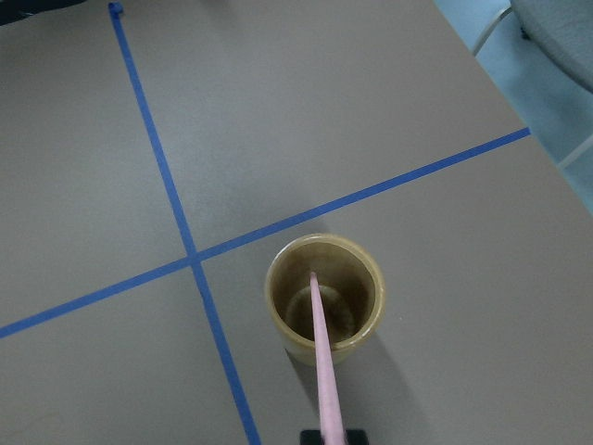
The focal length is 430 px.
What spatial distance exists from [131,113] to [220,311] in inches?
11.08

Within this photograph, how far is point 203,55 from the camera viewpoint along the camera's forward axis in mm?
569

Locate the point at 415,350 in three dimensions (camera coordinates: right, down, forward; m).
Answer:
(0.113, 0.125, 0.412)

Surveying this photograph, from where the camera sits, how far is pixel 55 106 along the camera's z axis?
0.553 m

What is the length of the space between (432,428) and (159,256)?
12.58 inches

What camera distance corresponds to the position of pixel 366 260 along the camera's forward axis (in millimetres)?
273

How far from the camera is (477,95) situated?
1.689ft

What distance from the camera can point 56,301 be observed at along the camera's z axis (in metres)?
0.454

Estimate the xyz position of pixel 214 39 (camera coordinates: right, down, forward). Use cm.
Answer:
(-11.2, -24.5, 57.9)

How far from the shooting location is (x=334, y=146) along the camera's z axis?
1.652 feet

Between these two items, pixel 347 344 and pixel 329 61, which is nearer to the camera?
pixel 347 344

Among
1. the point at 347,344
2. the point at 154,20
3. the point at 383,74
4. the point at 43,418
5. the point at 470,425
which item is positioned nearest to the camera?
the point at 347,344

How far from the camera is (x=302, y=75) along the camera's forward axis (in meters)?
0.546

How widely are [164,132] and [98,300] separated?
213mm

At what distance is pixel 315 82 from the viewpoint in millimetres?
541

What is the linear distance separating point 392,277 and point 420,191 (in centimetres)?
10.4

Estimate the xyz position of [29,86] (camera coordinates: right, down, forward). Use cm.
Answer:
(-35.7, -17.9, 56.8)

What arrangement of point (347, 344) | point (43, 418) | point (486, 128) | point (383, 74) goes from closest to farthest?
point (347, 344), point (43, 418), point (486, 128), point (383, 74)

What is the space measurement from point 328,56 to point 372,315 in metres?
0.403

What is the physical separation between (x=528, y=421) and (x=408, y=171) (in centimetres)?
27.0

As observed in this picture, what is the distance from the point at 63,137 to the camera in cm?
53.3

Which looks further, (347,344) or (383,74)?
(383,74)

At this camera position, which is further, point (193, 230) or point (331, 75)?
point (331, 75)
